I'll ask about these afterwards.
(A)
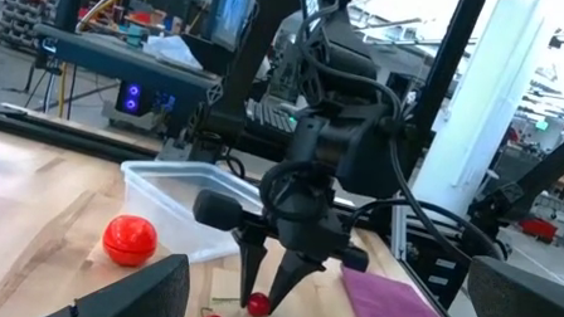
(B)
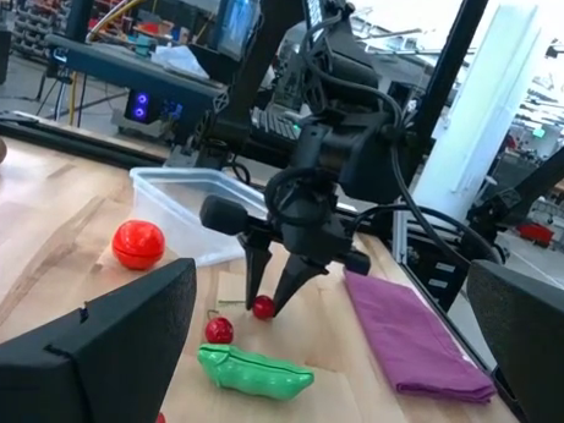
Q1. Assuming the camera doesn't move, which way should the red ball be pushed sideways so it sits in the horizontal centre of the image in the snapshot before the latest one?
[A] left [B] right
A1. B

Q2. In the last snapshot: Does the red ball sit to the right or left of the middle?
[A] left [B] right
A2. A

